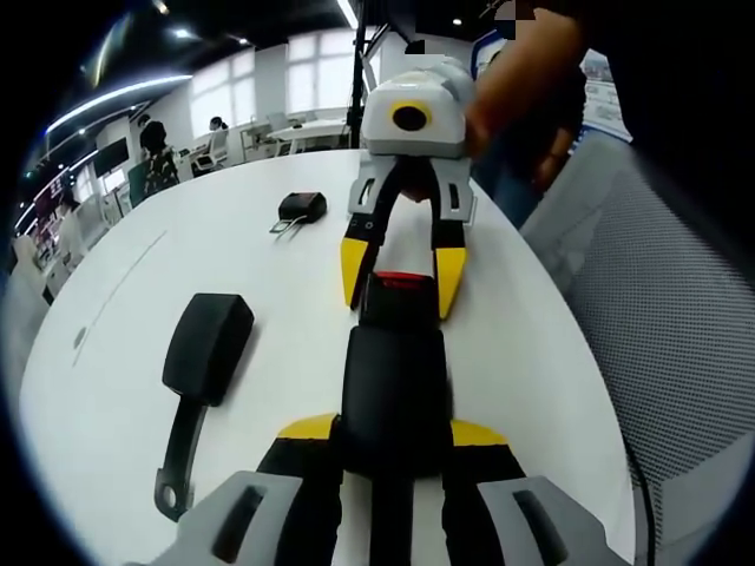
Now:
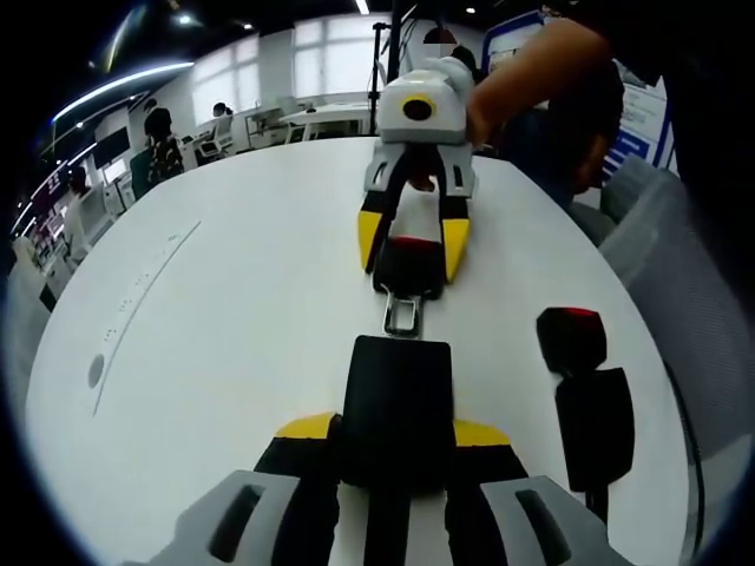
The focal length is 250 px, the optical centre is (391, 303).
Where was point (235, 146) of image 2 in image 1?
[230, 160]
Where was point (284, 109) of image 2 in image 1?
[274, 124]
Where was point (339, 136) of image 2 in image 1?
[323, 149]
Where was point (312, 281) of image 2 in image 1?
[213, 265]
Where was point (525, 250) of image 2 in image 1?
[404, 231]
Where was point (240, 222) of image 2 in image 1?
[191, 227]
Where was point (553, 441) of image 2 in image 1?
hidden
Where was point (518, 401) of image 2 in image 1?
[315, 355]
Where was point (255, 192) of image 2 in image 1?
[210, 204]
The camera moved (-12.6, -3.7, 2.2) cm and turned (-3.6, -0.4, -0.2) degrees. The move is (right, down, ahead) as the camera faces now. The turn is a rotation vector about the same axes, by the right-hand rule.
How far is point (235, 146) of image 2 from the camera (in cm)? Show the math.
Match in image 1: (230, 160)
Lens distortion: too large to triangulate
Depth by eye ≈ 286.1 cm
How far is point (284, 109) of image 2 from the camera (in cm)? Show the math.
Match in image 1: (274, 124)
Lens distortion: too large to triangulate
Depth by eye ≈ 159.3 cm
